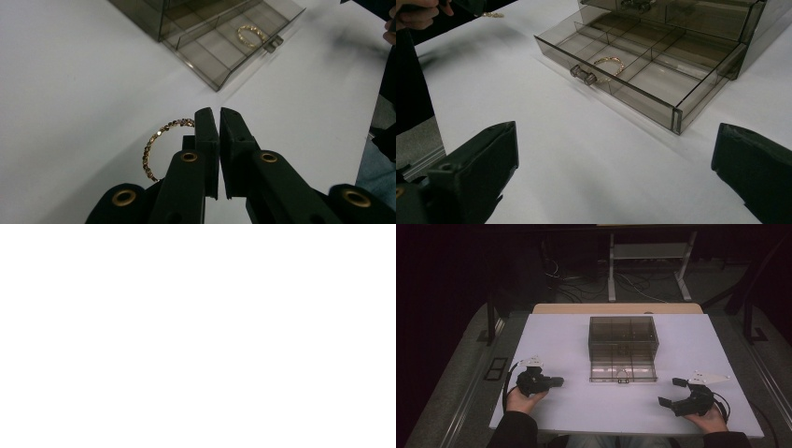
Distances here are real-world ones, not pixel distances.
I'm wondering how far pixel (163,99) is from pixel (98,75). Tell me briefly.
6.2 cm or so.
I'm wondering how far pixel (377,21) is from pixel (293,98). Tell me briefly.
40.9 cm or so.
I'm wondering how far pixel (216,59) is from pixel (50,148). Tell me briefly.
15.2 cm or so.
Is pixel (293,98) in front of pixel (165,29), as seen from the camera?
nope
For pixel (377,21) and pixel (163,99), whose distance to the camera is larger? Answer in a sentence.
That's pixel (377,21).
